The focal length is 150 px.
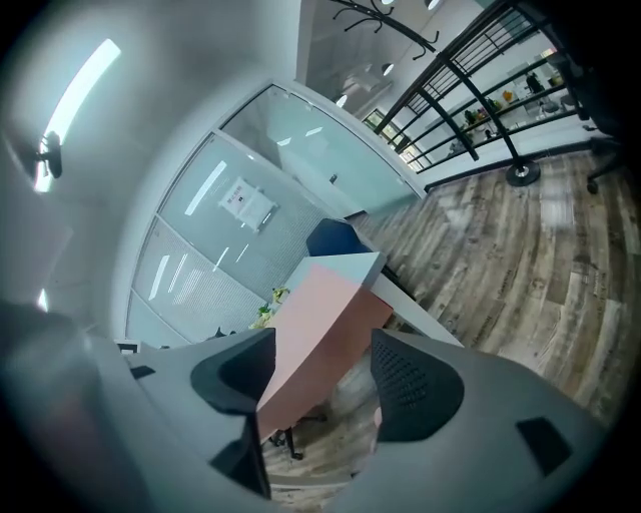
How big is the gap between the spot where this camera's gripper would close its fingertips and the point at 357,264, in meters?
0.25

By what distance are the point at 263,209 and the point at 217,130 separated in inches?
43.13

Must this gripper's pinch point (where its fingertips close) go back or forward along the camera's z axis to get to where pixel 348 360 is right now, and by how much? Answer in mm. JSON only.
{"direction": "forward", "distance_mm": 45}

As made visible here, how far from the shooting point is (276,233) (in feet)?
4.73

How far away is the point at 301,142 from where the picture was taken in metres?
1.87

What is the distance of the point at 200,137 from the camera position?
3.780 ft

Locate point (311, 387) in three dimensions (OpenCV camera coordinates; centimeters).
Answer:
(-0.8, 15.5, 14.3)

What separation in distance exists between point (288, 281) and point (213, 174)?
4.388 feet

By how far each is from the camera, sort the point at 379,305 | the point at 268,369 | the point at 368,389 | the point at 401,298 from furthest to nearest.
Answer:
the point at 368,389, the point at 401,298, the point at 379,305, the point at 268,369

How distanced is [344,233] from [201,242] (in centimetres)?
140.0

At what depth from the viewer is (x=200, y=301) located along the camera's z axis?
1.37 metres

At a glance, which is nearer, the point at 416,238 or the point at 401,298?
the point at 401,298

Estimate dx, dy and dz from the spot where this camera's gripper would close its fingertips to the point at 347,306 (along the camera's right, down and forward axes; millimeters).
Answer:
(37, 1, 48)

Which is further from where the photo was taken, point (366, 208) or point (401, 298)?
point (366, 208)

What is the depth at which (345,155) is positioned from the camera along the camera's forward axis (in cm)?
175.3

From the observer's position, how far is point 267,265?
1.46 metres

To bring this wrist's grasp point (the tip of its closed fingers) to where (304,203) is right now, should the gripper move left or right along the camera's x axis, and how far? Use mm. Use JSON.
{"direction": "left", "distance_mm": 128}

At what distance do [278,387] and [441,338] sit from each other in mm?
478

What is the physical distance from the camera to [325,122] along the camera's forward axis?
1.46 metres

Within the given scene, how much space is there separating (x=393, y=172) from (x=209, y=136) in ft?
7.09

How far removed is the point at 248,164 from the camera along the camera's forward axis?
130.8 cm

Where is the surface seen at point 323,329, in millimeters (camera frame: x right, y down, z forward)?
(5, 84, 160)

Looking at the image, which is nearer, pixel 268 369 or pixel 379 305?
pixel 268 369

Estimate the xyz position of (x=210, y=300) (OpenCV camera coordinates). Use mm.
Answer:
(-1156, 484, 1388)

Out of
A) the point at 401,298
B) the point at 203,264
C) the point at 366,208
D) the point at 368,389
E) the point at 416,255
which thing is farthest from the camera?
the point at 366,208

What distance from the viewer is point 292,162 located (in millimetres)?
2337

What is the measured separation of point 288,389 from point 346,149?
7.096 feet
